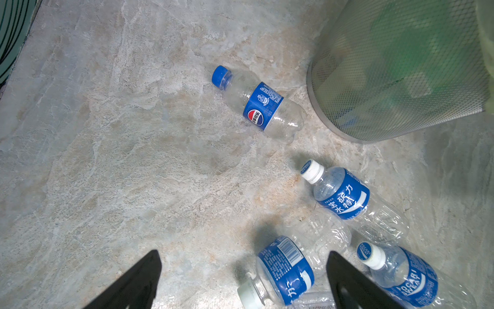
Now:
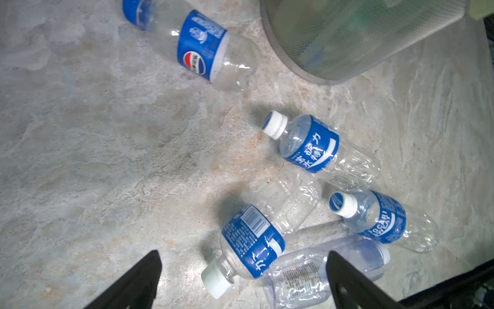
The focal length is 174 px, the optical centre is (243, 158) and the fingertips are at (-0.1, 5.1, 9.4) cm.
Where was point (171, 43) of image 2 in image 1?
[241, 102]
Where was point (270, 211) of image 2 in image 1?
[300, 248]
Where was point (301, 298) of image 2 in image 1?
out of view
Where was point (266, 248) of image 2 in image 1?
[298, 278]
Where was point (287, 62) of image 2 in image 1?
[324, 121]
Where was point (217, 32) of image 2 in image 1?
[277, 99]
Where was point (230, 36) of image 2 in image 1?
[285, 101]
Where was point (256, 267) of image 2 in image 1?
[288, 293]
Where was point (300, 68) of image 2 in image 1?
[336, 128]
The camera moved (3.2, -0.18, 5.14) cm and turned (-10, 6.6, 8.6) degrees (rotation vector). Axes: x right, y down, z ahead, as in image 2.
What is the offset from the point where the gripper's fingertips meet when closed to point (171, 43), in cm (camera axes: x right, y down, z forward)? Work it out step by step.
Match in image 1: (241, 102)
Lens distortion: small
With the camera's turn undone = (241, 102) rotated by (10, -6.6, -8.6) degrees = (208, 68)
Shift in x = 208 − 171 = 37 px
Pixels from centre = 208 − 243 = -35 px
Depth = (focal length × move right − pixels from centre × move ahead) / shift = (174 × 3.2 − (-35) × 5.14) / 37 = (556.8 − (-179.9)) / 37 = 736.7 / 37 = 19.9 cm
Right of the camera ≈ -8.3 cm
Down from the camera ≈ -12.3 cm
From the fingertips = (right, down, depth) − fingertips = (-8.3, -12.3, 19.9) − (-0.1, 5.1, 9.4) = (-8.2, -17.4, 10.5) cm
Would the fingertips close on that exact spot? no
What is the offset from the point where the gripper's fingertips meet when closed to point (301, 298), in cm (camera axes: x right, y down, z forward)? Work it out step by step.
Match in image 1: out of view, so can't triangulate
Estimated depth ≈ 19.2 cm
Right of the camera ≈ 6.5 cm
Down from the camera ≈ 14.4 cm
From the fingertips = (right, down, depth) − fingertips = (6.5, 14.4, 19.2) − (-0.1, 5.1, 9.4) = (6.6, 9.3, 9.8) cm
Would the fingertips close on that exact spot? no
